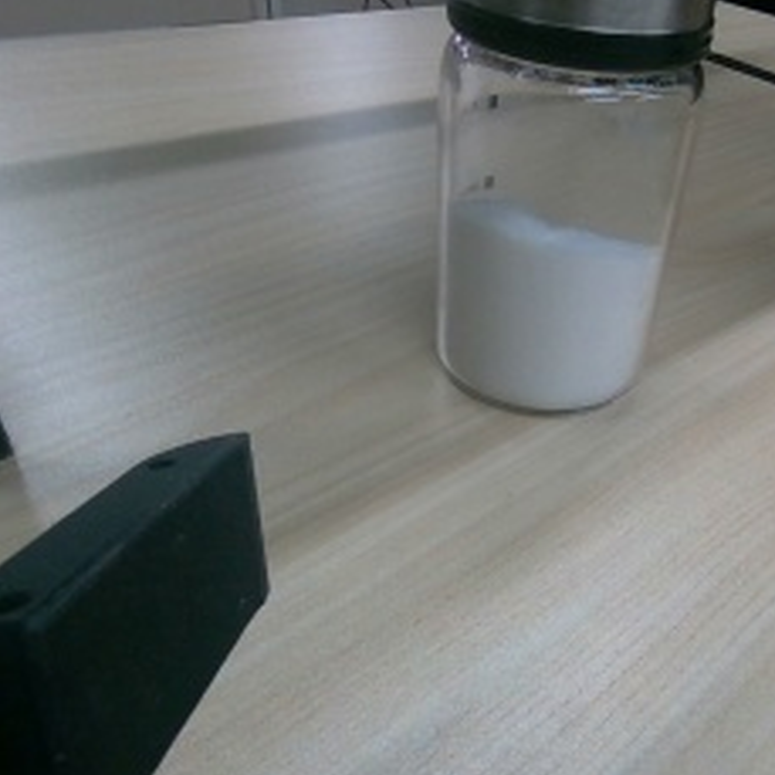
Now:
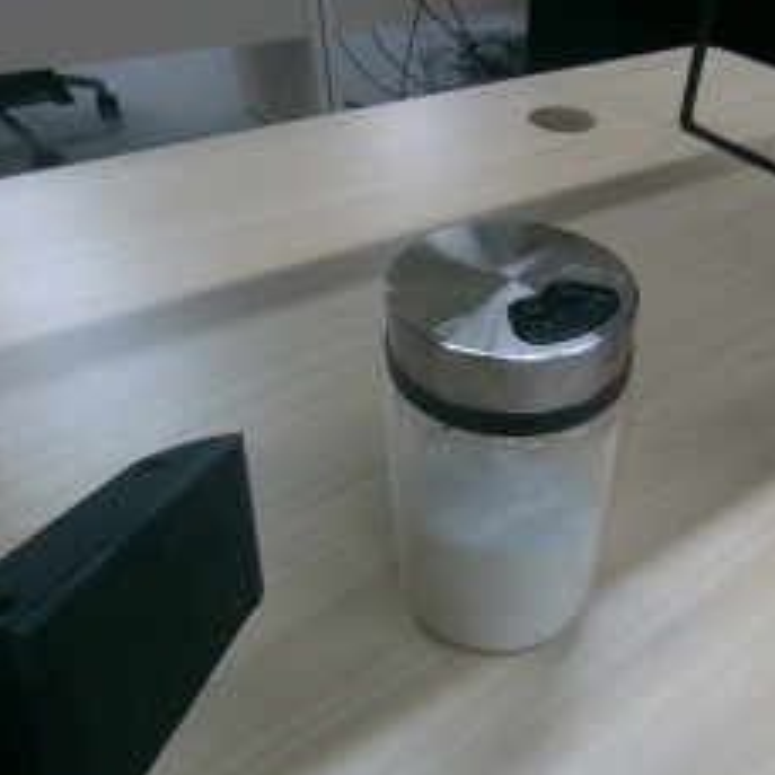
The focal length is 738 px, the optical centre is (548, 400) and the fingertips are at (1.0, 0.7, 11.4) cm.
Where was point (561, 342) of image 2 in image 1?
out of view
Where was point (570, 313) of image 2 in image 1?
out of view
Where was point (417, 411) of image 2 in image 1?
[486, 60]
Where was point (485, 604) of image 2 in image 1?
[541, 333]
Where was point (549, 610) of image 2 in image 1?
[609, 352]
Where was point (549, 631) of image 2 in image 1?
[607, 385]
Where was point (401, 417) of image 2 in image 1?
[457, 91]
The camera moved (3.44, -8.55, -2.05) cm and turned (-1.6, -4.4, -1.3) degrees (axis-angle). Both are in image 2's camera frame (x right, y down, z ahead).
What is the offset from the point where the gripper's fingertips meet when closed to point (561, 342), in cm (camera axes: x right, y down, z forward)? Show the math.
Same point in image 1: out of view, so can't triangulate
Depth by eye ≈ 17.4 cm
Right of the camera = (x - centre x) * depth / focal length = (561 - 548) * 17.4 / 738 = 0.3 cm
Down from the camera = (y - centre y) * depth / focal length = (342 - 400) * 17.4 / 738 = -1.4 cm
Offset = (right, down, depth) - fingertips = (0.3, -1.4, 17.4) - (1.0, 0.7, 11.4) = (-0.7, -2.1, 6.0) cm
Would the fingertips close on that exact spot? no
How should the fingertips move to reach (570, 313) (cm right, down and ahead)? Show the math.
Same point in image 1: out of view, so can't triangulate
Depth by eye ≈ 18.2 cm
Right of the camera = (x - centre x) * depth / focal length = (570 - 548) * 18.2 / 738 = 0.5 cm
Down from the camera = (y - centre y) * depth / focal length = (313 - 400) * 18.2 / 738 = -2.1 cm
Offset = (right, down, depth) - fingertips = (0.5, -2.1, 18.2) - (1.0, 0.7, 11.4) = (-0.5, -2.8, 6.8) cm
Would the fingertips close on that exact spot? no
